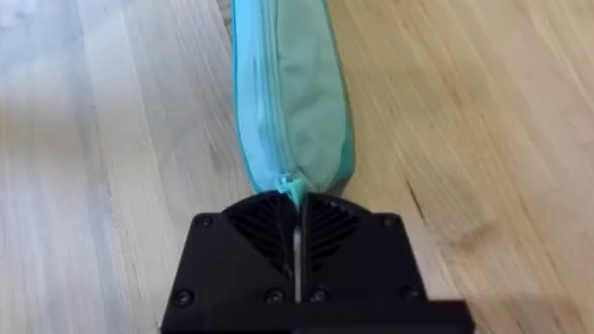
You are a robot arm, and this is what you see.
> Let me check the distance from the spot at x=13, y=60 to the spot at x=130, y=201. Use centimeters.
21.0 cm
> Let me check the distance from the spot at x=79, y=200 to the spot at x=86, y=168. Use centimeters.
2.9 cm
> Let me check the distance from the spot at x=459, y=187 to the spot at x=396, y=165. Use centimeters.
4.6 cm
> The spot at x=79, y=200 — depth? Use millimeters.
317 mm
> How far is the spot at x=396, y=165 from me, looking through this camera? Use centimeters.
27.8 cm
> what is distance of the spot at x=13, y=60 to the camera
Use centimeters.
37.2 cm
